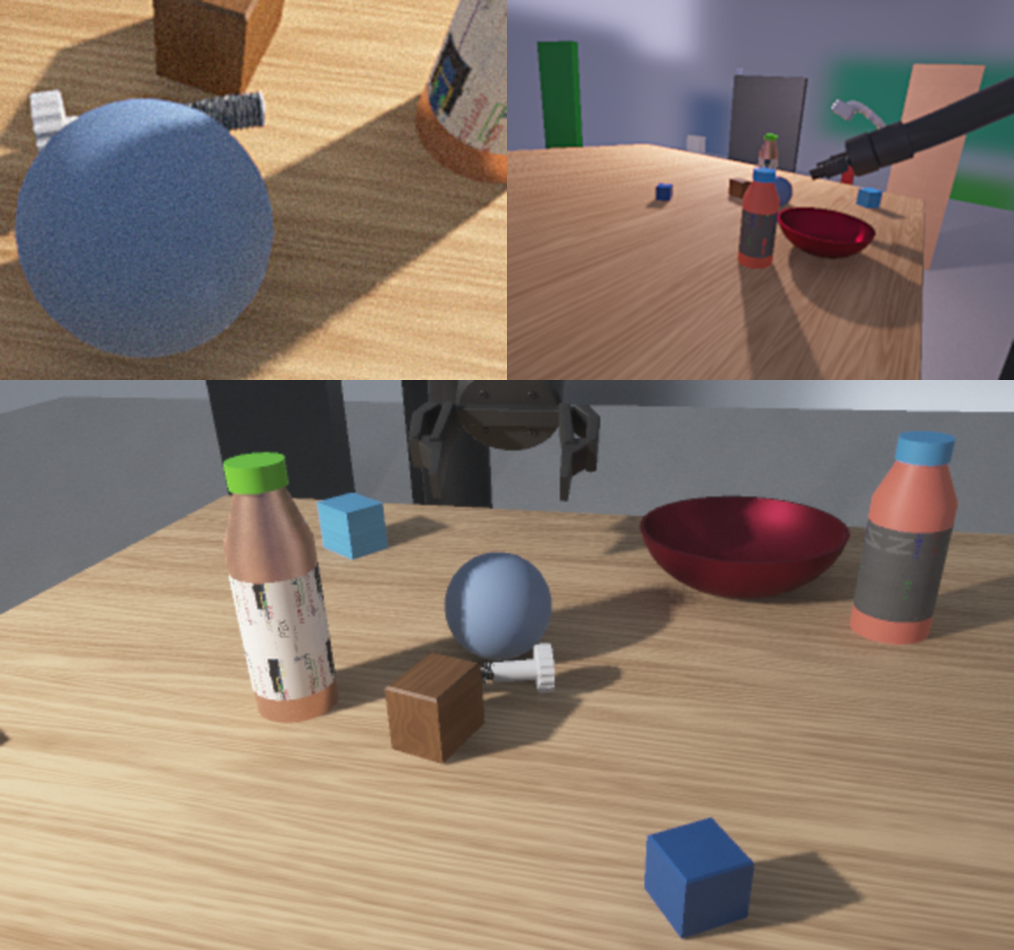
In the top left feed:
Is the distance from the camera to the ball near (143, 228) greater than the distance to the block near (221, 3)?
no
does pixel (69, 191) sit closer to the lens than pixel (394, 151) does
yes
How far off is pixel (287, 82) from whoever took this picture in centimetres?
about 27.1 centimetres
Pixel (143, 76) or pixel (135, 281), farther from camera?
pixel (143, 76)
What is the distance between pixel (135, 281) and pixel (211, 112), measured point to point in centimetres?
about 8.8 centimetres
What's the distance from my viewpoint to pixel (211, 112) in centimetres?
about 23.7 centimetres
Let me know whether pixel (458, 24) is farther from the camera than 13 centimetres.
yes
